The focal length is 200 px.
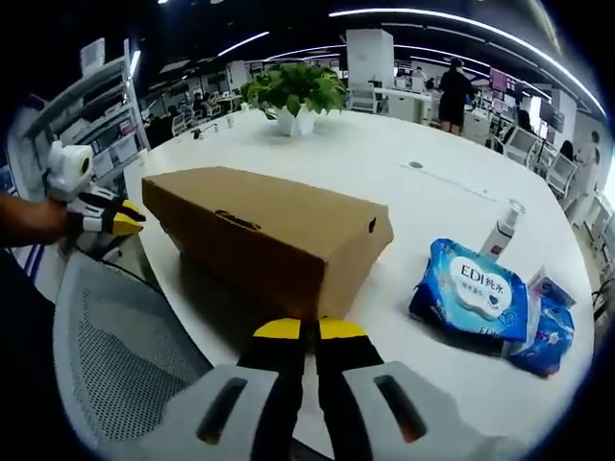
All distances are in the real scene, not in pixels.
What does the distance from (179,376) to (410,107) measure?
133.85 inches

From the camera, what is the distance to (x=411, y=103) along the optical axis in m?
2.307

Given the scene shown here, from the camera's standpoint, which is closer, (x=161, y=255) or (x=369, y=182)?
(x=161, y=255)

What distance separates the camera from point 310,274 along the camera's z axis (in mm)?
92

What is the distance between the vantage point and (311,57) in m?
4.609

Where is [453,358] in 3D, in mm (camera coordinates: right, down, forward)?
(165, 150, 148)

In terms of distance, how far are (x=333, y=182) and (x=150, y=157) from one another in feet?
4.165

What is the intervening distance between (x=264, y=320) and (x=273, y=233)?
0.164 metres

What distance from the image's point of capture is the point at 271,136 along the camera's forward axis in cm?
74.7

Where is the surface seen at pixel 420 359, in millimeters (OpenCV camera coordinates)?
(122, 145, 160)

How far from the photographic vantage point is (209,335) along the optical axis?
203mm

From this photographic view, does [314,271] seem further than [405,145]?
No

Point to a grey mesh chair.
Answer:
(115, 355)

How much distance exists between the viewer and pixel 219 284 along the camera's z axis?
0.858 ft

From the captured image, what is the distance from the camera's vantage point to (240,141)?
762mm

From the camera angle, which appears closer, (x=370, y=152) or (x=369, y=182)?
(x=369, y=182)

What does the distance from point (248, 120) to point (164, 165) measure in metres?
0.616

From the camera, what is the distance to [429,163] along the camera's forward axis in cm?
48.7
